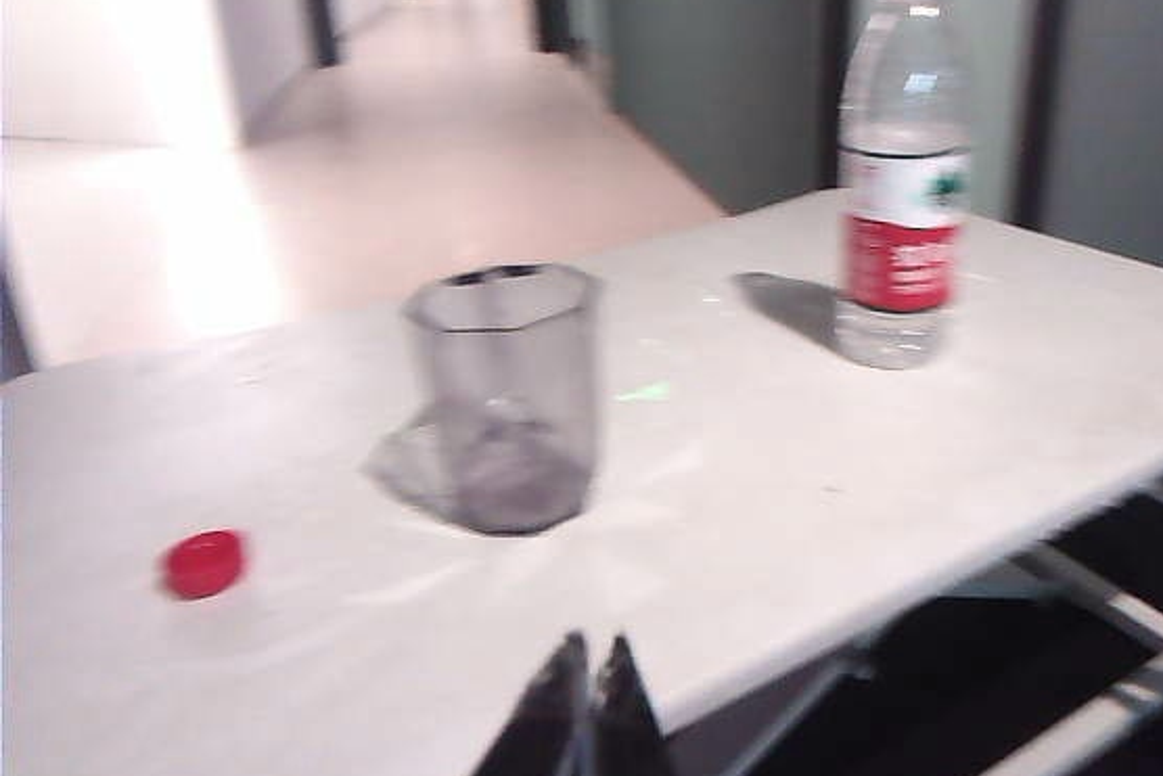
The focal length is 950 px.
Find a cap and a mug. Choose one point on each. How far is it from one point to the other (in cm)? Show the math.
Cap: pixel (201, 563), depth: about 39.8 cm
Mug: pixel (505, 394), depth: about 39.4 cm
Offset across the image: about 14.5 cm
Depth offset = 39.8 - 39.4 = 0.4 cm
Distance = sqrt(offset across the image^2 + depth offset^2) = sqrt(14.5^2 + 0.4^2) = 14.5 cm
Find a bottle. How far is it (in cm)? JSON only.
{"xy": [900, 172], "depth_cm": 51.1}
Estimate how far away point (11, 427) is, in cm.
55.1
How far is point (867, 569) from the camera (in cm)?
38.9
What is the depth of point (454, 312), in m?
0.426
